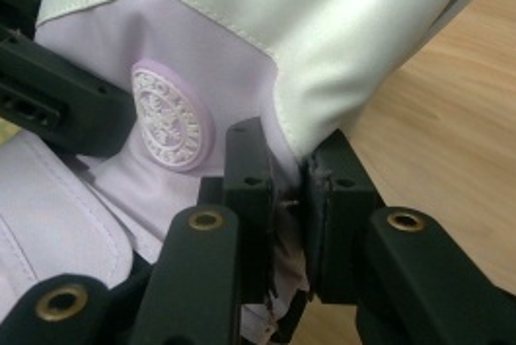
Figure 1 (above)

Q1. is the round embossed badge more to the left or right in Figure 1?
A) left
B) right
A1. A

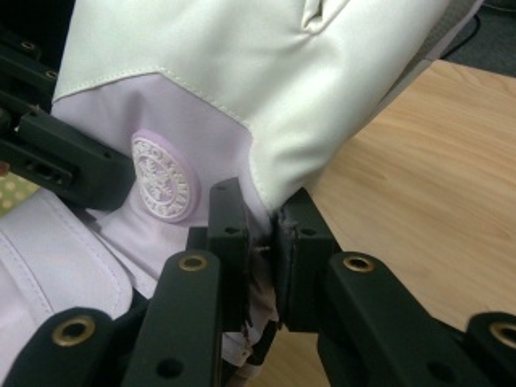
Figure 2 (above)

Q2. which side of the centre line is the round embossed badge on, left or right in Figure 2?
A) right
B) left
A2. B

